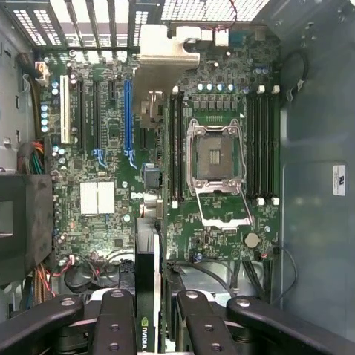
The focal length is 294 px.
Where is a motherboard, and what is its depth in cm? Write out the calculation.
Position in the image: (98, 200)
Edges: (46, 148), (279, 143)
Size in the image = sqrt((279 - 46)**2 + (148 - 143)**2) = 233 px
Actual size ~ 31.1 cm
Depth = focal length * actual size / size in the image = 294 * 31.1 / 233 = 39.2 cm
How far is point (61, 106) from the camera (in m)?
0.368
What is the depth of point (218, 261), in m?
0.399
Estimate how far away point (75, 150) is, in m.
0.387
